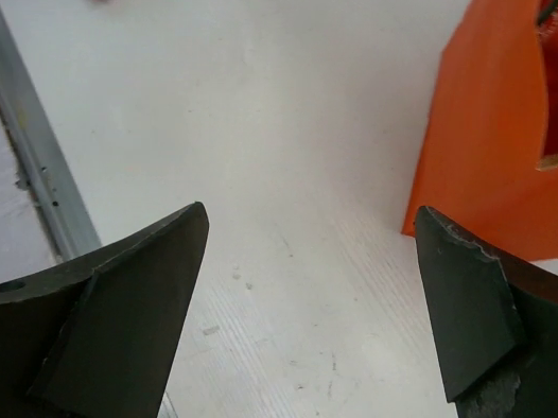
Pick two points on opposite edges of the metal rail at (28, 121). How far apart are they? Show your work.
Physical span ≈ 4.2 cm
Endpoints: (8, 130), (45, 115)
Apparent span = sqrt((45 - 8)^2 + (130 - 115)^2) = 40 px
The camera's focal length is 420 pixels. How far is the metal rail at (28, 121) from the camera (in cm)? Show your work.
Depth = focal length * physical span / apparent span = 420 * 4.2 / 40 = 44.1 cm
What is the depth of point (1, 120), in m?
0.43
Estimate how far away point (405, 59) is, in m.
0.45
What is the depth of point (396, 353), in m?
0.38
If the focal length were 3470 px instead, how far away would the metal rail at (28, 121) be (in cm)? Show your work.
Depth = focal length * physical span / apparent span = 3470 * 4.2 / 40 = 364.4 cm
